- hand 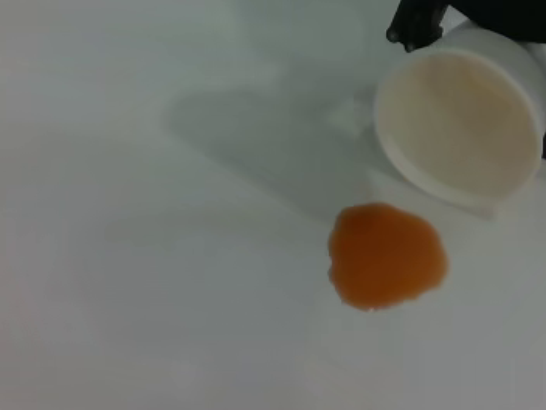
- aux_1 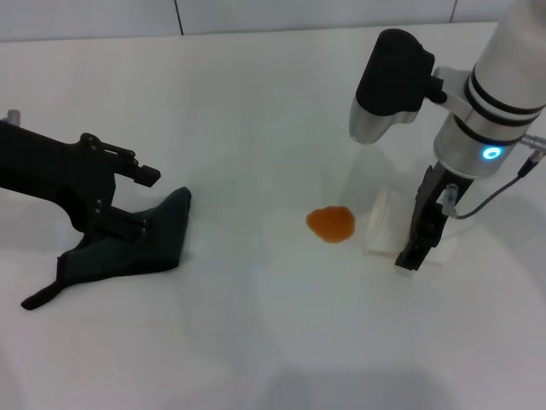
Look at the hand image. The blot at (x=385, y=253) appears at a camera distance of 15 inches.
